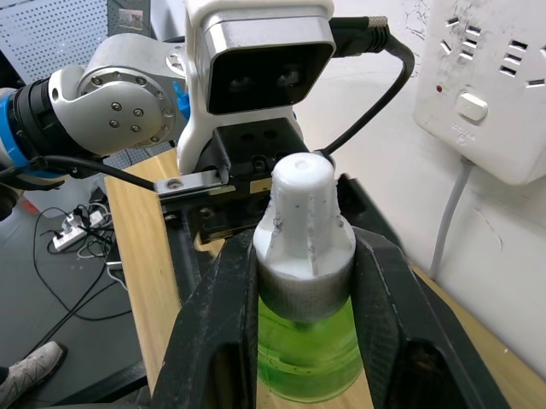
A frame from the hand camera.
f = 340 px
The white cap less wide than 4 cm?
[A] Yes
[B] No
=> [A]
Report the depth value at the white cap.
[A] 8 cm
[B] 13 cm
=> [A]
